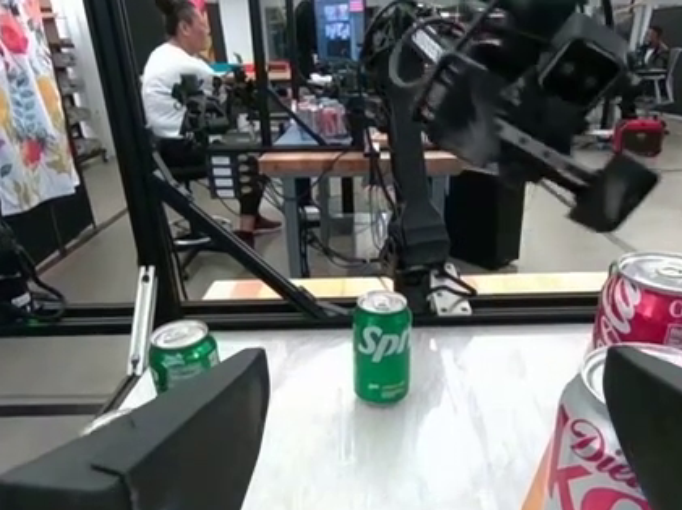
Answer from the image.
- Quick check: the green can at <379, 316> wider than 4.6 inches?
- nope
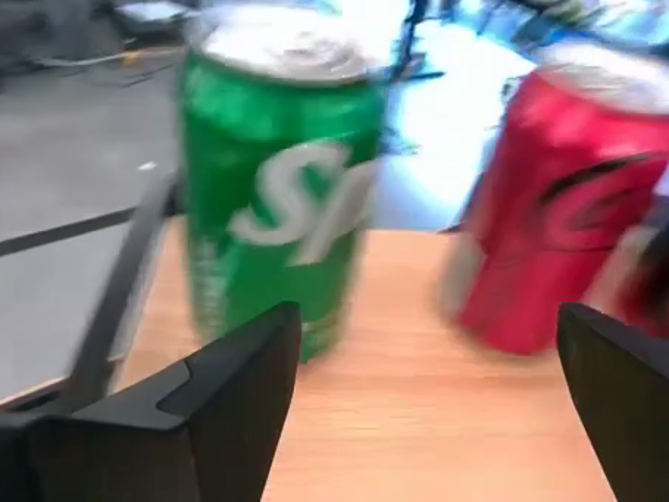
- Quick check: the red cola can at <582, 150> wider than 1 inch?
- yep
